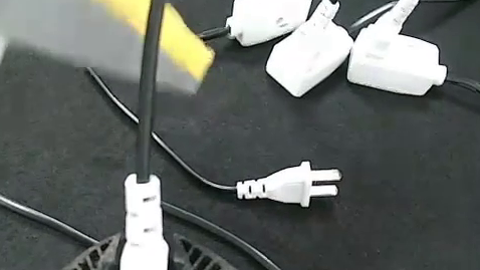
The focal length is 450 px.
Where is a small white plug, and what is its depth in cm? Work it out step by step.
Pixel: (290, 186)
Endpoints: (285, 202), (290, 166)
Apparent size = √((290 − 285)² + (202 − 166)²) = 36 px
Physical size ≈ 1.9 cm
Distance = focal length × physical size ÷ apparent size = 450 × 1.9 ÷ 36 = 23.8 cm
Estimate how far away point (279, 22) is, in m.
0.292
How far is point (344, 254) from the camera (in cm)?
23.8
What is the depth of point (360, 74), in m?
0.283
